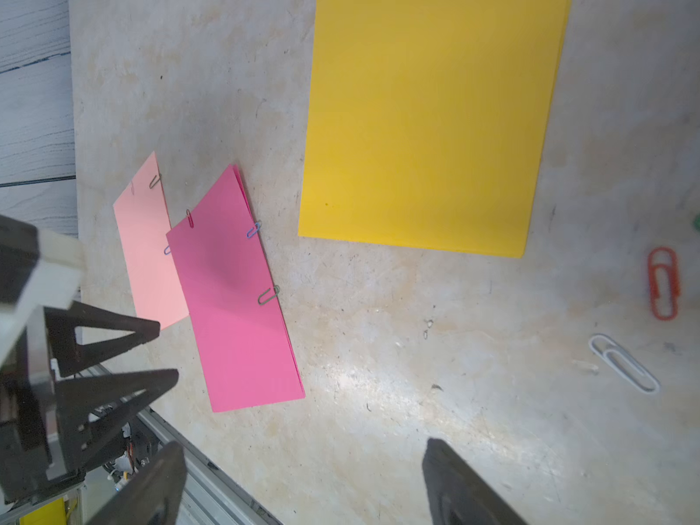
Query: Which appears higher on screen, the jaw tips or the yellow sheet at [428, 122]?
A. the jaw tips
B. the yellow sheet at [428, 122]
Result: B
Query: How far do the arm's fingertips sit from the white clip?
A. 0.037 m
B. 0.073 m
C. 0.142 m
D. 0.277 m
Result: C
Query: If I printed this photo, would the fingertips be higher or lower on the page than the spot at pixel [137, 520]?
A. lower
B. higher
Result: B
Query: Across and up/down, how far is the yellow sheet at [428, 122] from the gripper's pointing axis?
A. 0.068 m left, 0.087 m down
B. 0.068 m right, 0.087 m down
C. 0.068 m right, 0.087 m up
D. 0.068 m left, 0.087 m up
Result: C
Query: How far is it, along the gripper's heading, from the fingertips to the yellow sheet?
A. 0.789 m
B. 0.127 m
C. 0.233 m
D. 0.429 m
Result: B
